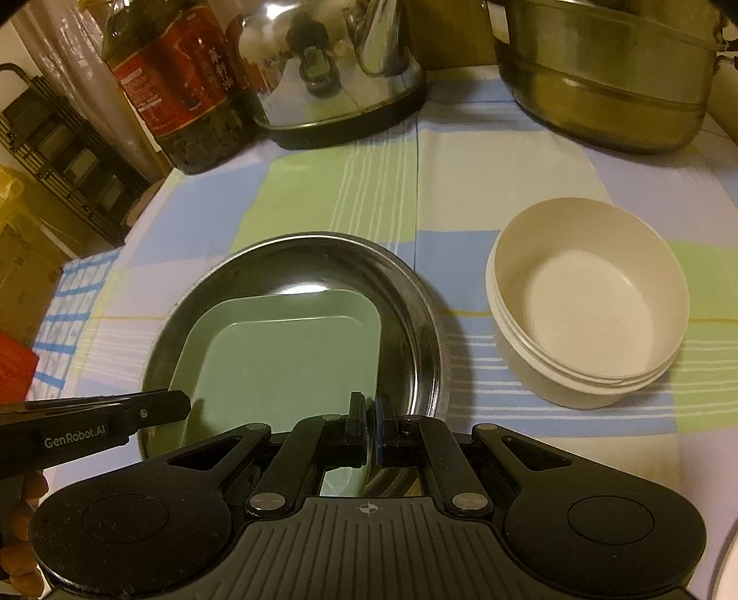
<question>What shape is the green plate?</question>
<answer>Square with rounded corners</answer>
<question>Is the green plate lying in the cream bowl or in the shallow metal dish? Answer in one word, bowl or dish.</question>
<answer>Dish</answer>
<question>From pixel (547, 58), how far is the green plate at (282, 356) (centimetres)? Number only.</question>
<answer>33</answer>
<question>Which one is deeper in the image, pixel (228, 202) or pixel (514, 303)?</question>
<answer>pixel (228, 202)</answer>
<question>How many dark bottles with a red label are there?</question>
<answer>One bottle</answer>
